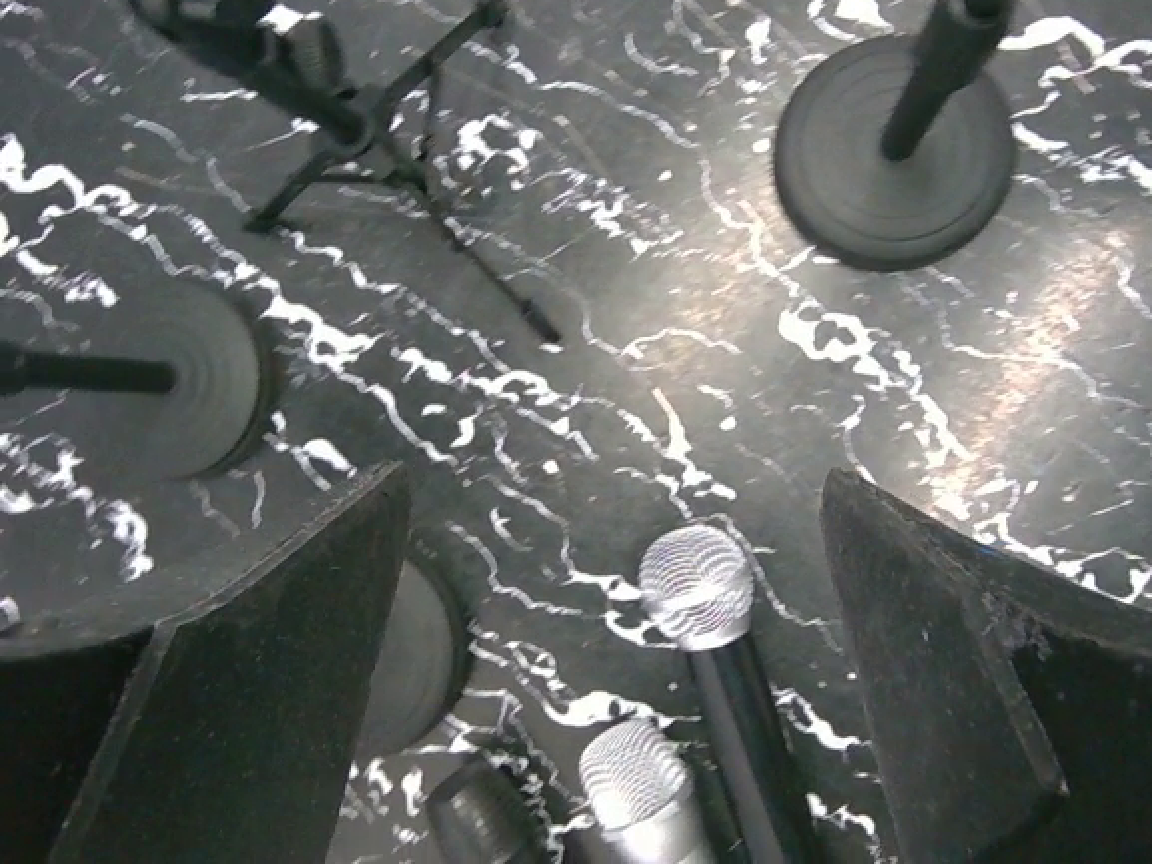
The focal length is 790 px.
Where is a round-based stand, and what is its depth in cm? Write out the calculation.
Location: (885, 216)
Opposite edges: (786, 106), (996, 208)
Size in pixels = √((996 - 786)² + (208 - 106)²) = 233 px
True size ≈ 10.9 cm
Distance = focal length · true size / size in pixels = 790 · 10.9 / 233 = 37.0 cm
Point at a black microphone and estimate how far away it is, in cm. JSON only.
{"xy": [693, 573], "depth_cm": 33.6}
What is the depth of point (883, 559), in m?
0.12
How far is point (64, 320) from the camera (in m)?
0.44
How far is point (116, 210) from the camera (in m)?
0.44
